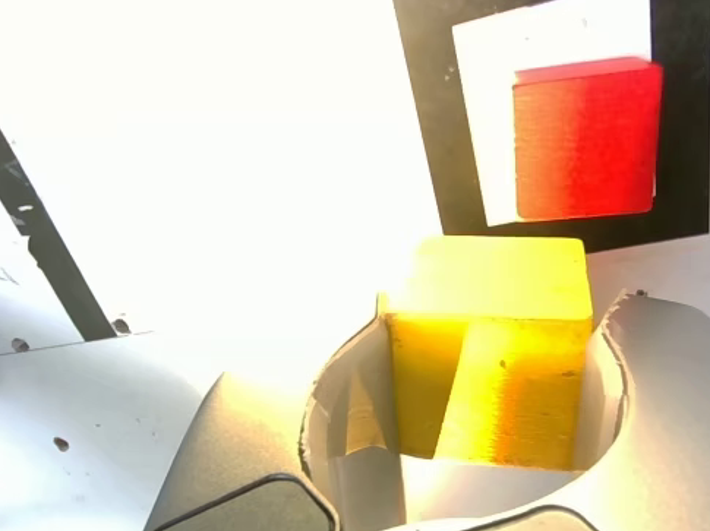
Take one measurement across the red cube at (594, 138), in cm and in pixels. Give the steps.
Real size ≈ 4.0 cm
Edges: (514, 141), (657, 137)
Size in the image = √((657 − 514)² + (141 − 137)²) = 143 px
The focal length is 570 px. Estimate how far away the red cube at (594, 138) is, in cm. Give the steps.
Depth = focal length × real size / size in the image = 570 × 4.0 / 143 = 15.9 cm
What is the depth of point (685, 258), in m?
0.216
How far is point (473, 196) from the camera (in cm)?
21.8
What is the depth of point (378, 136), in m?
0.212
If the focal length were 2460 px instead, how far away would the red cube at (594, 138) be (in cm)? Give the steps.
Depth = focal length × real size / size in the image = 2460 × 4.0 / 143 = 68.8 cm
